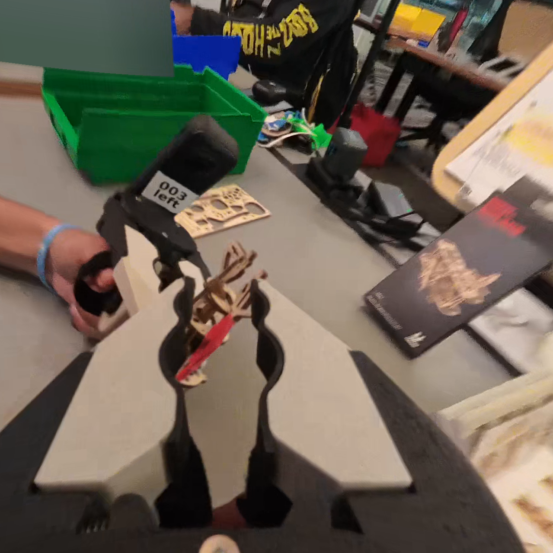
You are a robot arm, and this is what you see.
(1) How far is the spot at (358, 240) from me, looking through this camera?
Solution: 590 mm.
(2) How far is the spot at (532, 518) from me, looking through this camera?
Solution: 318 mm.
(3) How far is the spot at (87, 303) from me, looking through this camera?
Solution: 227 mm.
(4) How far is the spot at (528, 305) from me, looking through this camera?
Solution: 584 mm.
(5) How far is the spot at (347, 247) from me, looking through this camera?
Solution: 563 mm.
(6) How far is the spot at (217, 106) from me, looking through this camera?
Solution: 668 mm.
